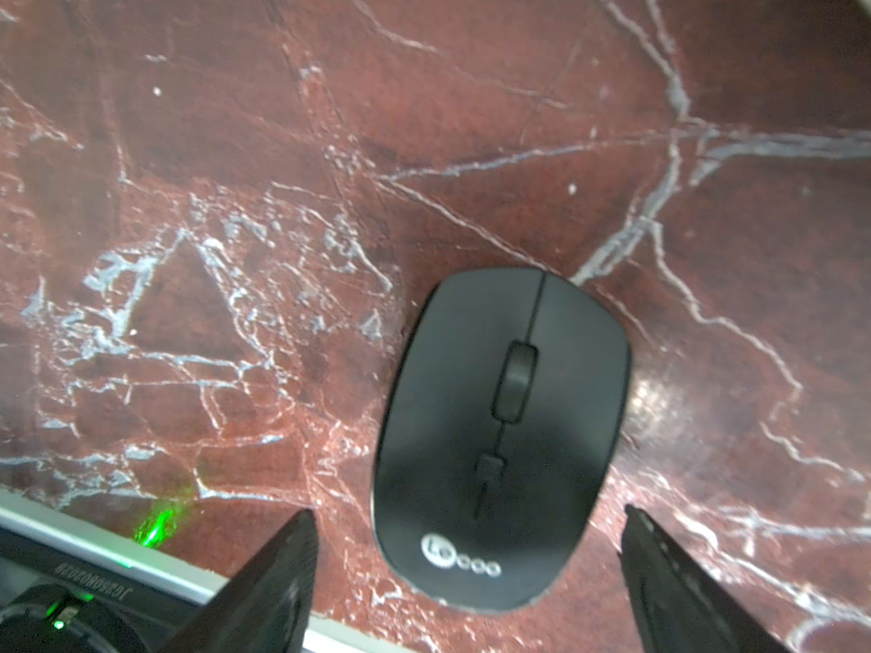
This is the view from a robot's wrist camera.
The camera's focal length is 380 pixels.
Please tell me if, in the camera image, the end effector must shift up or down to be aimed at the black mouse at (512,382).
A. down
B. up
B. up
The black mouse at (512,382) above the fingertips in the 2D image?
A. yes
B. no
A. yes
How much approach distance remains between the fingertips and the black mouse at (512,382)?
0.7 cm.
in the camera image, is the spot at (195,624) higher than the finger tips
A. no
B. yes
A. no
